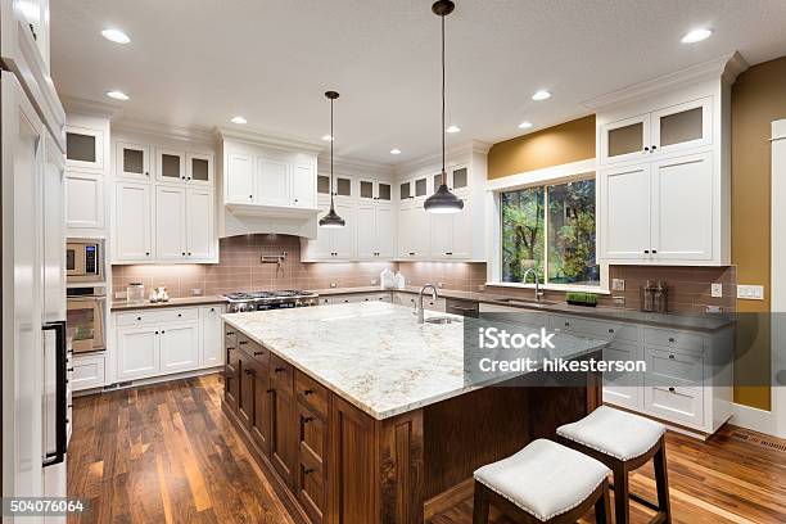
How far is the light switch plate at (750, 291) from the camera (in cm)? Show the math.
Endpoints: (736, 292), (764, 292)
True size ~ 21.9 cm
Apparent size = 764 - 736 = 28 px
Focal length ~ 380 px
Distance = focal length * true size / apparent size = 380 * 21.9 / 28 = 297.2 cm
